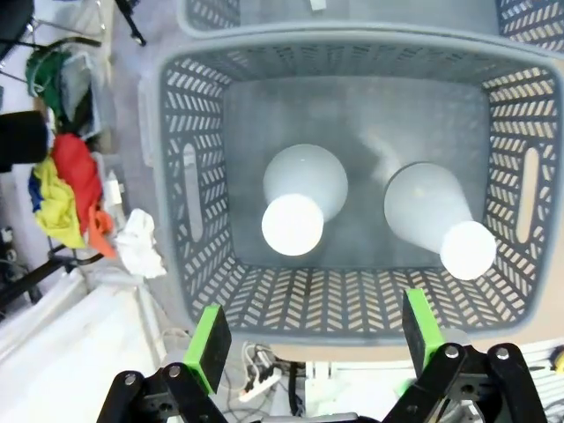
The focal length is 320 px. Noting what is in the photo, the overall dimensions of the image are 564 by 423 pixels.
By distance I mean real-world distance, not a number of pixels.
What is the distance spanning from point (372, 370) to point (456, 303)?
0.353m

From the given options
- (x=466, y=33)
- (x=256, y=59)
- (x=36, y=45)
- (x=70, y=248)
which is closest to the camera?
(x=466, y=33)

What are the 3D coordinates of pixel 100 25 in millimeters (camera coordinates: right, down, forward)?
(-844, -880, 1109)

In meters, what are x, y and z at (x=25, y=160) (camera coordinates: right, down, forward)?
(-0.973, -0.211, 0.915)

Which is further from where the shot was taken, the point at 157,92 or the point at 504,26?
the point at 504,26

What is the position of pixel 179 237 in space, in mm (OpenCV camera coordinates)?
(-82, 16, 242)

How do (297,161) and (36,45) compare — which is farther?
(36,45)

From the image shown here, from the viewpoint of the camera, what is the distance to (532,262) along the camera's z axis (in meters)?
0.212

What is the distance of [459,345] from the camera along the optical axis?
9.3cm

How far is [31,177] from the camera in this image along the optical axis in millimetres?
1126

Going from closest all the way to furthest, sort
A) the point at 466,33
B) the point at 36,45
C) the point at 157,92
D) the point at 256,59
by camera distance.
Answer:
the point at 466,33
the point at 157,92
the point at 256,59
the point at 36,45

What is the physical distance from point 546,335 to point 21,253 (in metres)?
2.395

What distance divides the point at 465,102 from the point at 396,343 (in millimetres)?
243

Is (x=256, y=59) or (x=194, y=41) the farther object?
(x=256, y=59)

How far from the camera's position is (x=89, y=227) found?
1164 millimetres

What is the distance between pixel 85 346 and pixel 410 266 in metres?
1.276

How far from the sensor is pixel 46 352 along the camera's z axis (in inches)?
37.19

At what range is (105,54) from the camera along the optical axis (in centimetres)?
115.5

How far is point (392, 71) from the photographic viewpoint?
0.261 meters

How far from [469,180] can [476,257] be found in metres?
0.150

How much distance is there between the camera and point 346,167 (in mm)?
316

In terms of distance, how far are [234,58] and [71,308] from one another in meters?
1.579

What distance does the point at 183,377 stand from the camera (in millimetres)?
89
